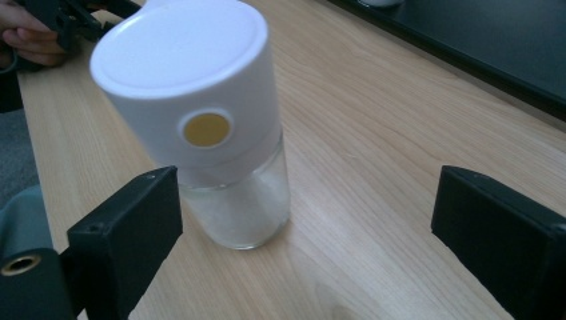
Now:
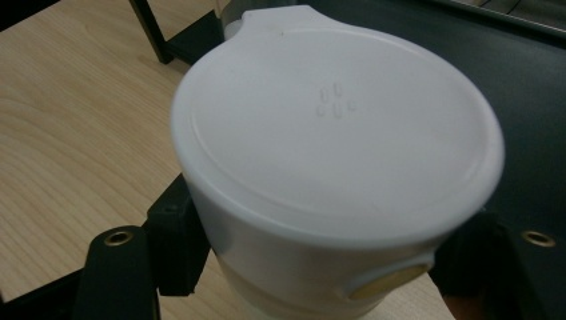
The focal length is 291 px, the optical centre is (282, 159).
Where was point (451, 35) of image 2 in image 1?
out of view
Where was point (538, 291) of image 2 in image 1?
on the gripper
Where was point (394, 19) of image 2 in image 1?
out of view
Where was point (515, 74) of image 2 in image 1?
out of view
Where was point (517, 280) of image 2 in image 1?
on the gripper
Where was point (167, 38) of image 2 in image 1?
out of view
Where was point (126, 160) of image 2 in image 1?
[278, 39]
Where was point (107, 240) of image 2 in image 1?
on the gripper
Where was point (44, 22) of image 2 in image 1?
out of view
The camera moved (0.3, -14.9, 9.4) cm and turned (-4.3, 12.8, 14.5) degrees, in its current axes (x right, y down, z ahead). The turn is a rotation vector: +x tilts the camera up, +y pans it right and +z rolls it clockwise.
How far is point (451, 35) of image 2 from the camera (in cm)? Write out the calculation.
Match in image 1: out of view, so can't triangulate
Depth ~ 25.8 cm
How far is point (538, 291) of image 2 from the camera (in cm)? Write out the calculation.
Match in image 1: it moves with the camera, so can't triangulate
Depth ~ 5.1 cm
